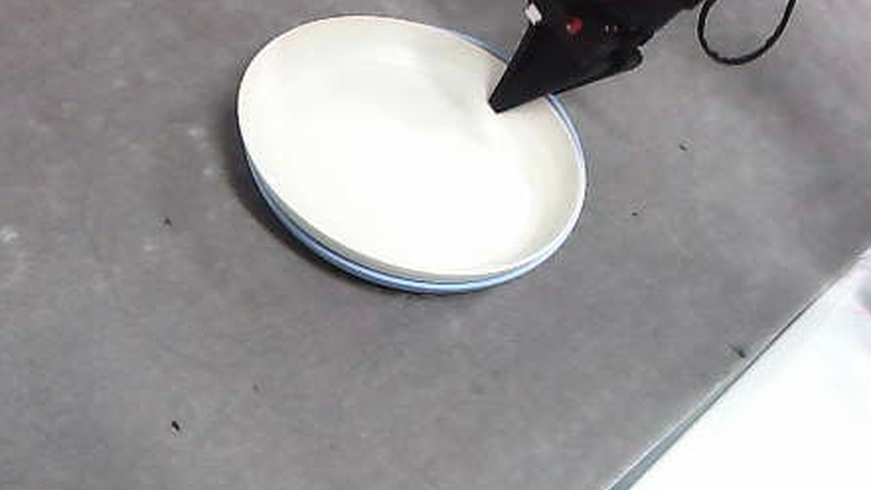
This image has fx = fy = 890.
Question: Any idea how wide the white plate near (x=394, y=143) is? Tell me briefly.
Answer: It's about 7.9 inches across.

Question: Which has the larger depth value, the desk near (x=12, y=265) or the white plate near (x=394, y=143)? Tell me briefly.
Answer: The white plate is deeper.

